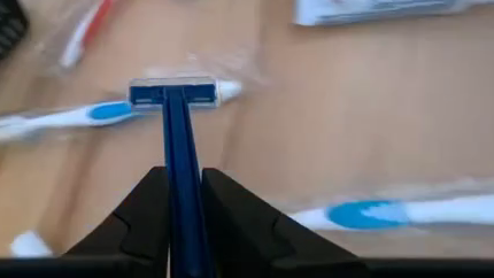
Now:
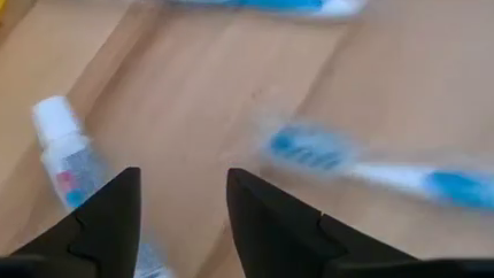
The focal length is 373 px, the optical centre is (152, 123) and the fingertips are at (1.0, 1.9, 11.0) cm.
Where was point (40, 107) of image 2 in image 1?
[17, 241]
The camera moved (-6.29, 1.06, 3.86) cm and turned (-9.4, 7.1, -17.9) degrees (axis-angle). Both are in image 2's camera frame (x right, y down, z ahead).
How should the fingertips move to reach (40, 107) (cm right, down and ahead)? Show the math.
In image 1: (17, 241)
Lens distortion: small
Corrected for the turn = (17, 241) rotated by (9.4, -7.1, 17.9) degrees = (-54, 127)
Parallax in x = -54 − 40 = -94 px
Pixels from centre = -54 − 152 = -206 px
Depth = (focal length × move right − pixels from centre × move ahead) / parallax = (373 × (-6.29) − (-206) × 3.86) / (-94) = (-2346.17 − (-795.16)) / (-94) = -1551.01 / (-94) = 16.5 cm
Right of the camera = (x − centre x) × depth / focal length = (40 − 152) × 16.5 / 373 = -5.0 cm
Down from the camera = (y − centre y) × depth / focal length = (107 − 123) × 16.5 / 373 = -0.7 cm
From the fingertips = (right, down, depth) − fingertips = (-5.0, -0.7, 16.5) − (1.0, 1.9, 11.0) = (-6.0, -2.6, 5.5) cm
Between the fingers? no
